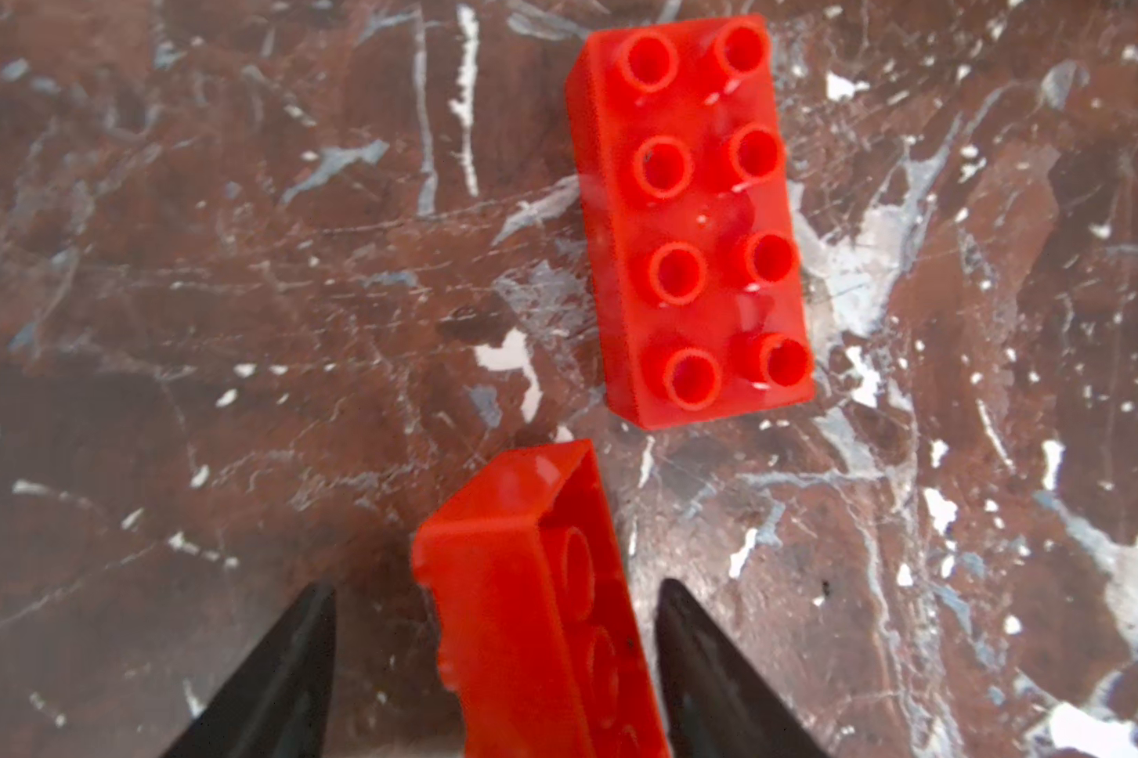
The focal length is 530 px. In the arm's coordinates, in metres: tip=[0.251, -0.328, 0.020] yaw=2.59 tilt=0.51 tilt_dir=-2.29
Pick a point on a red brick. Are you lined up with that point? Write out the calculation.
Red brick: at (525, 627)
Where the gripper would land: (488, 618)
Offset right in the picture ≈ 0.003 m
Offset up in the picture ≈ 0.010 m
Picture right, in the arm's axes = (cos(yaw), sin(yaw)) = (cos(2.59), sin(2.59)) = (-0.852, 0.524)
Picture up, in the arm's axes = (-sin(yaw), cos(yaw)) = (-0.524, -0.852)
Move = offset right × picture right + offset up × picture up = 0.003 × (-0.852, 0.524) + 0.010 × (-0.524, -0.852) = (-0.008, -0.007) m
Target = tip + move = (0.251, -0.328) + (-0.008, -0.007) = (0.243, -0.335) m
Length of the move = √((-0.008)² + (-0.007)²) = 0.011 m
Lined up (within 0.02 m)? 0.011 < 0.02, so yes
